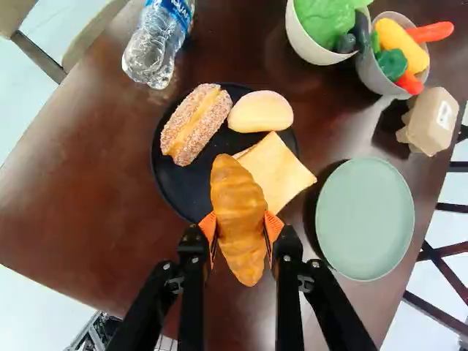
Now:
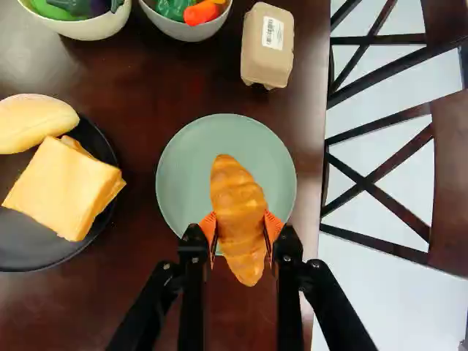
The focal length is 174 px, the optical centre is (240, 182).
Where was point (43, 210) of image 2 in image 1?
hidden
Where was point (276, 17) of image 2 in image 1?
[449, 104]
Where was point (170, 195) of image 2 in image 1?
[322, 209]
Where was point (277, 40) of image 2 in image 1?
[446, 122]
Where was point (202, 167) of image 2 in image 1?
[350, 195]
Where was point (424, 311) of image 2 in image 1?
out of view
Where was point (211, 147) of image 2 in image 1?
[361, 182]
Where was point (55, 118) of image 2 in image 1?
[286, 121]
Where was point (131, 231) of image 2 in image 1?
hidden
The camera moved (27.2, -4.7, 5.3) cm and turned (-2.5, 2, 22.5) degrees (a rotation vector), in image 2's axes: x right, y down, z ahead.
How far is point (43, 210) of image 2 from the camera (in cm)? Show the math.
Same point in image 1: hidden, so can't triangulate
Depth ≈ 22.2 cm
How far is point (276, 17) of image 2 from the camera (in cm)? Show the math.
Same point in image 1: (449, 104)
Lens distortion: too large to triangulate
Depth ≈ 30.6 cm
